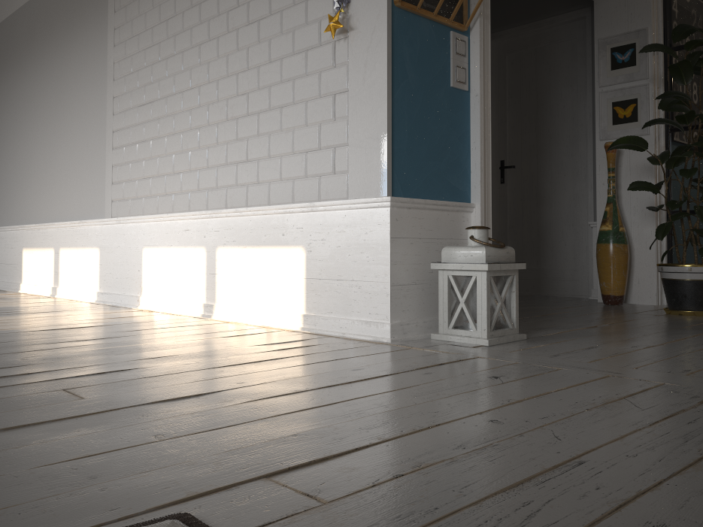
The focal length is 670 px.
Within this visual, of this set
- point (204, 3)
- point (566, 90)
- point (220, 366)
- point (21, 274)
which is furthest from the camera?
point (21, 274)

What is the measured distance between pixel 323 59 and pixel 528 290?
3.35m

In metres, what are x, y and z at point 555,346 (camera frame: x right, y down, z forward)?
(0.80, 0.32, 2.63)

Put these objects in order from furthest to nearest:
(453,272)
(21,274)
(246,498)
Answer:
(21,274) → (453,272) → (246,498)

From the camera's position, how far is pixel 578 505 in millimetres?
1000

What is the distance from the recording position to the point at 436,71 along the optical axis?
2.93m

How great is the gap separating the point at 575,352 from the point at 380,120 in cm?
119

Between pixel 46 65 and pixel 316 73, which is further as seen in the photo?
pixel 46 65

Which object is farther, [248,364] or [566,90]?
[566,90]

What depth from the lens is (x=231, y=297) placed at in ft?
11.8

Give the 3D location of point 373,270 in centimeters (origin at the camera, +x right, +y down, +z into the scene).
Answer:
(9, 3, 281)

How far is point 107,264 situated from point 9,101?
2.71m

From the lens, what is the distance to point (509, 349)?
99.9 inches

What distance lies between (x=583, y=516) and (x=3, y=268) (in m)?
6.52

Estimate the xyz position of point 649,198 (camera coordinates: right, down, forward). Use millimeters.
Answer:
(2060, -447, 4552)

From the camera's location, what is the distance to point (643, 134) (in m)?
4.55

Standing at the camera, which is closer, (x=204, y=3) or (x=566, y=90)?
(x=204, y=3)

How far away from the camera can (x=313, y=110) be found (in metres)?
3.04

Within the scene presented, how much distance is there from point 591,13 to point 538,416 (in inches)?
176

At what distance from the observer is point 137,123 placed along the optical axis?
4.33m

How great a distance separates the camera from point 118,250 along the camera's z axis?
15.0 ft

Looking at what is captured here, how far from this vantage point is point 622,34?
4.65 metres

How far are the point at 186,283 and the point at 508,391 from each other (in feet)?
8.37
